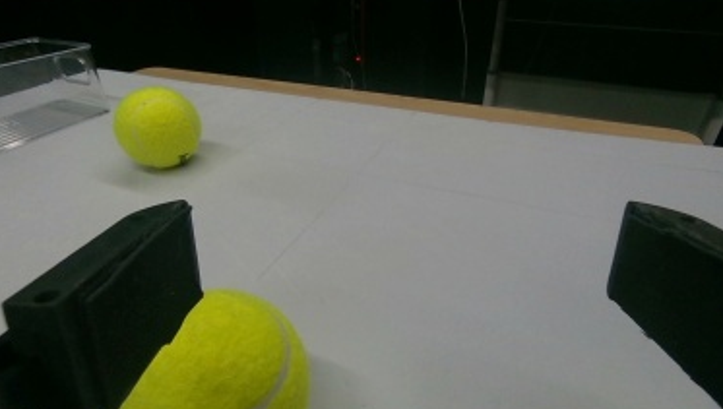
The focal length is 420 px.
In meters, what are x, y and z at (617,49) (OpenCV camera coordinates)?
(0.819, -0.497, 1.326)

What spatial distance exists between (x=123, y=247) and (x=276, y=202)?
0.783 ft

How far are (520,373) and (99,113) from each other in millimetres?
497

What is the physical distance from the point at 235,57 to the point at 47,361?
1.534m

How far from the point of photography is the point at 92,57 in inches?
17.47

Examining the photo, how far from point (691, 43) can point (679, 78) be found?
102 millimetres

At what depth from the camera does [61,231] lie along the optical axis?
0.283 m

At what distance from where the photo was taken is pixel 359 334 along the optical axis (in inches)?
7.96

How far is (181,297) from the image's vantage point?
83 millimetres

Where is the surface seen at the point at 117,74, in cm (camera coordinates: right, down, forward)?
(-34.9, -18.6, 60.4)

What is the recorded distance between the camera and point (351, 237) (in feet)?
0.875

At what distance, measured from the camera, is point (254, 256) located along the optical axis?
0.834 feet

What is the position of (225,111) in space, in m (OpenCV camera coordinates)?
(-0.150, -0.103, 0.468)

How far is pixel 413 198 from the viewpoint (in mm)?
302

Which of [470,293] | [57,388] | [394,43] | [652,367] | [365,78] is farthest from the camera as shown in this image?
[365,78]

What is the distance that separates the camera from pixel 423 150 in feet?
1.207

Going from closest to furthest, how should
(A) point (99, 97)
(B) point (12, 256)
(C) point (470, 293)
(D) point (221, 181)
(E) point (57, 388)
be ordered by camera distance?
1. (E) point (57, 388)
2. (C) point (470, 293)
3. (B) point (12, 256)
4. (D) point (221, 181)
5. (A) point (99, 97)

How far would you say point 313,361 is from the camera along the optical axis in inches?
7.51

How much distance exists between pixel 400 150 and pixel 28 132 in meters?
0.360

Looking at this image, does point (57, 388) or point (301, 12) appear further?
point (301, 12)

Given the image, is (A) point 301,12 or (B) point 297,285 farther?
(A) point 301,12

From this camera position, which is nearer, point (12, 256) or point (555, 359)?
point (555, 359)

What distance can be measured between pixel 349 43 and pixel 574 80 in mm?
997
